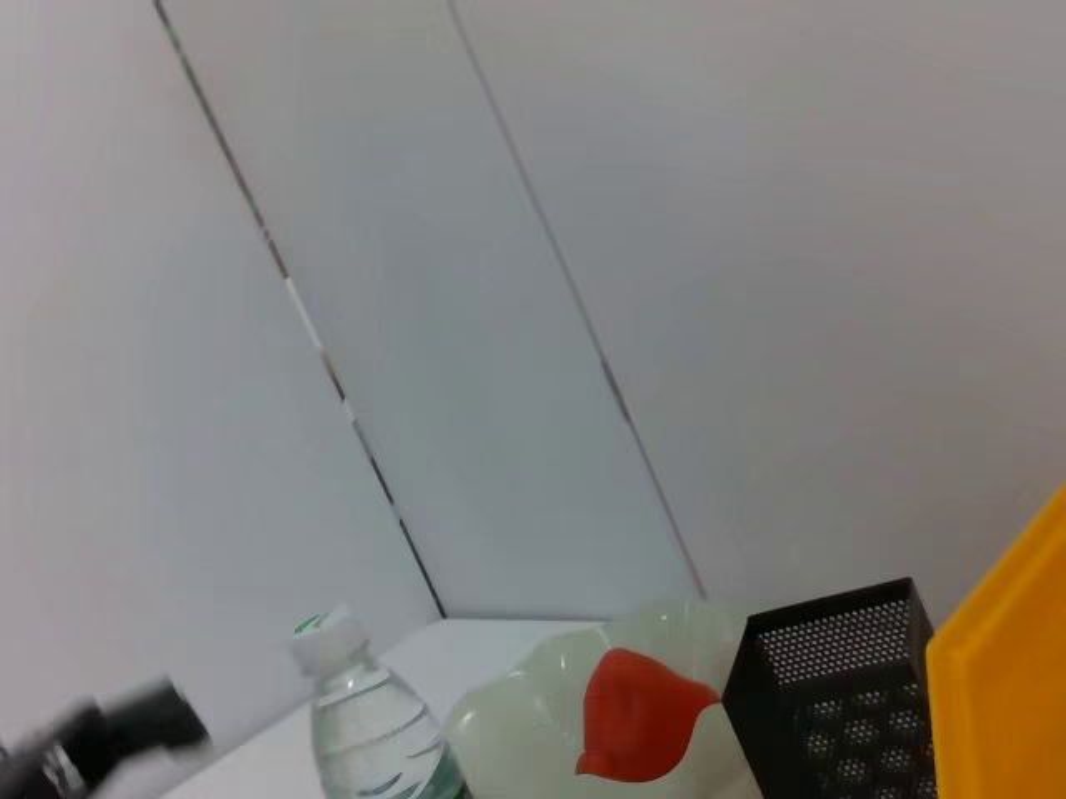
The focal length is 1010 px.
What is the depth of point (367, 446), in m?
1.020
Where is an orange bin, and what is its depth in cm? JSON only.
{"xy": [1000, 674], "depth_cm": 32.6}
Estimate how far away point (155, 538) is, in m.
0.903
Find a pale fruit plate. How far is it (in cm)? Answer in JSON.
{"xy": [537, 719], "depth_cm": 62.9}
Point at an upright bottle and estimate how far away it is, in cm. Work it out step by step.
Position in the image: (370, 719)
Opposite edges: (310, 723), (420, 698)
Span in pixels = sqrt((420 - 310)^2 + (723 - 698)^2) = 113 px
Actual span: about 5.0 cm
Distance = focal length * actual span / span in pixels = 1010 * 5.0 / 113 = 44.7 cm
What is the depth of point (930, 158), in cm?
47.5
